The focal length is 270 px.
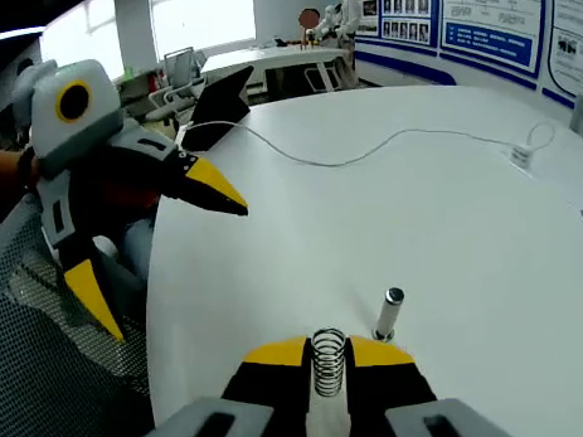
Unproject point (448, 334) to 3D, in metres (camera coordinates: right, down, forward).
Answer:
(0.121, 0.094, 0.169)

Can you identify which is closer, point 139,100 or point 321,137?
point 321,137

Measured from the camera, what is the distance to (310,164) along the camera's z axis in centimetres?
38.8

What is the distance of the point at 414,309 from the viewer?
194 millimetres

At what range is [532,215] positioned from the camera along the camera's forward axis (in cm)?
24.4

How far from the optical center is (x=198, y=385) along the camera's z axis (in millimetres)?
167

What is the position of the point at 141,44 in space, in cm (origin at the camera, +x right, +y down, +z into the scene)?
(-254.9, -271.6, 309.9)

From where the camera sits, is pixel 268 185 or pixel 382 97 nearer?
pixel 268 185

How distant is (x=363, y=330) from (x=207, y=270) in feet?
0.52

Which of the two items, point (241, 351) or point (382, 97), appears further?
point (382, 97)

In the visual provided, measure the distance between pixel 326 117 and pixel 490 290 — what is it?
1.514ft

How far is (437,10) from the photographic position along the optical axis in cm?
183.3

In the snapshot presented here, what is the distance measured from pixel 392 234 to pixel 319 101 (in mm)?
496

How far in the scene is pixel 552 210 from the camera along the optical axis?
24.2 cm

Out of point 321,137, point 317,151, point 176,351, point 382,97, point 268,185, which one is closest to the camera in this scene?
point 176,351

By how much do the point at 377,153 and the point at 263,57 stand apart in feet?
6.21

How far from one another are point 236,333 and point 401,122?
48.9 cm

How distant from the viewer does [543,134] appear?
1.470ft

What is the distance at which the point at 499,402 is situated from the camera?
0.370ft

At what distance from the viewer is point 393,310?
14.8cm

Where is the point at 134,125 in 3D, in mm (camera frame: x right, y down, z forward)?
(-134, -75, 184)

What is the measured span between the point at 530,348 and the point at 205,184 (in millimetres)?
285

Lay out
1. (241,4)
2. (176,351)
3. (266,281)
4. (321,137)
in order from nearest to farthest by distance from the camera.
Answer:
1. (176,351)
2. (266,281)
3. (321,137)
4. (241,4)
